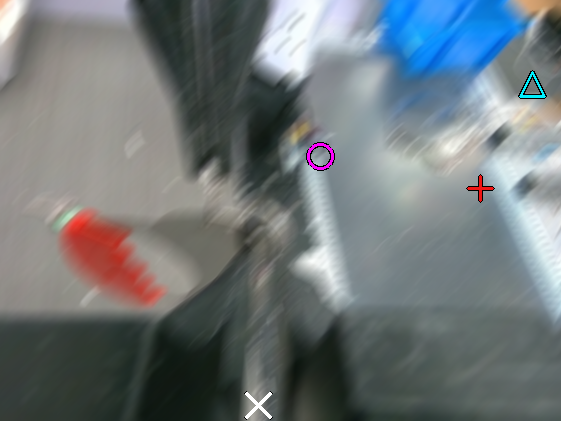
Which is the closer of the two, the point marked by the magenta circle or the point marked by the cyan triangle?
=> The point marked by the magenta circle
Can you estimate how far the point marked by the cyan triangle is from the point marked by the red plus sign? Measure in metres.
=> 2.19 m
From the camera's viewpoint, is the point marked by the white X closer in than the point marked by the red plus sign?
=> Yes
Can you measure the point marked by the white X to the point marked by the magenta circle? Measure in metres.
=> 0.38 m
